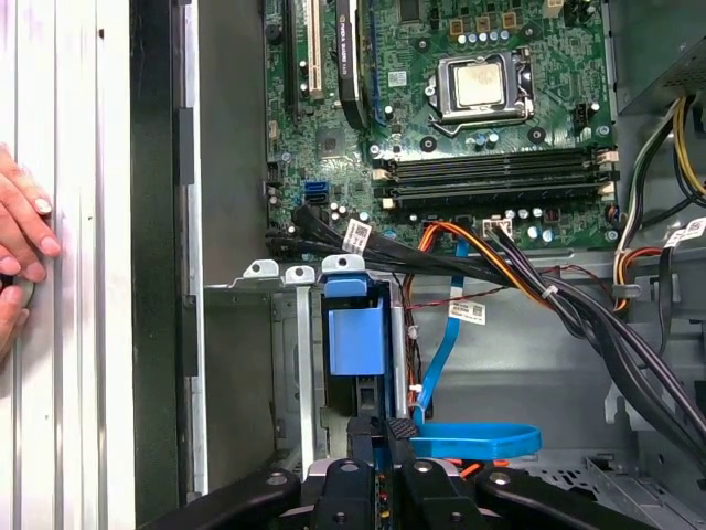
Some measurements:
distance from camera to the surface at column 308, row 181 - 0.323 m
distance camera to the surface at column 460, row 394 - 0.321 m
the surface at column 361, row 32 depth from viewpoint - 0.256 m
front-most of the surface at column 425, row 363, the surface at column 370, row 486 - the surface at column 370, row 486
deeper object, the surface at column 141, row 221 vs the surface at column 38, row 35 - the surface at column 38, row 35
